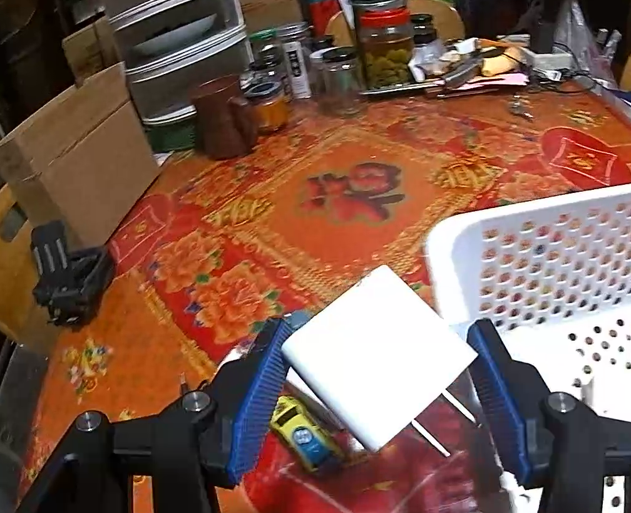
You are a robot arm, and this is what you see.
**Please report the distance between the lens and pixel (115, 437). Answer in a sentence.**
The estimated depth of pixel (115, 437) from the camera is 7.2 centimeters.

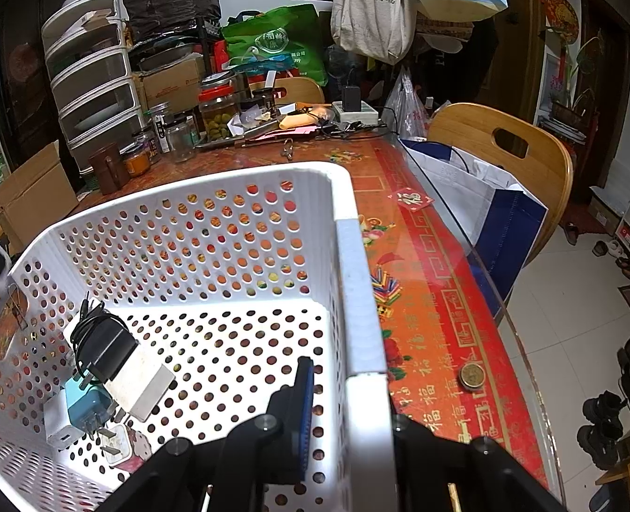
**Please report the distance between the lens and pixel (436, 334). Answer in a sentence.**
The estimated depth of pixel (436, 334) from the camera is 21.9 centimeters.

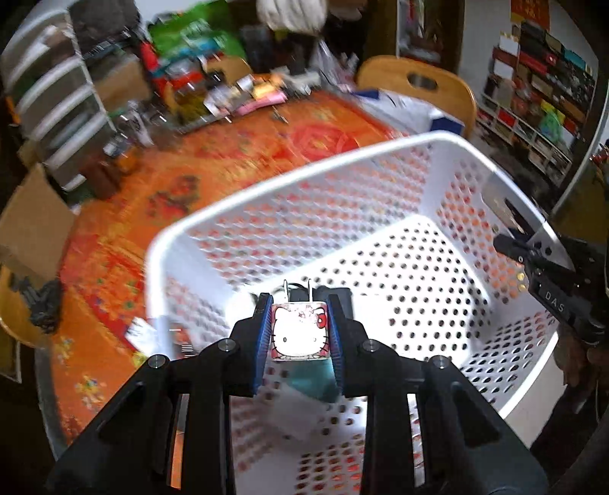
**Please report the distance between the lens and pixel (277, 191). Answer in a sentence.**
The estimated depth of pixel (277, 191) from the camera is 17.9 centimeters.

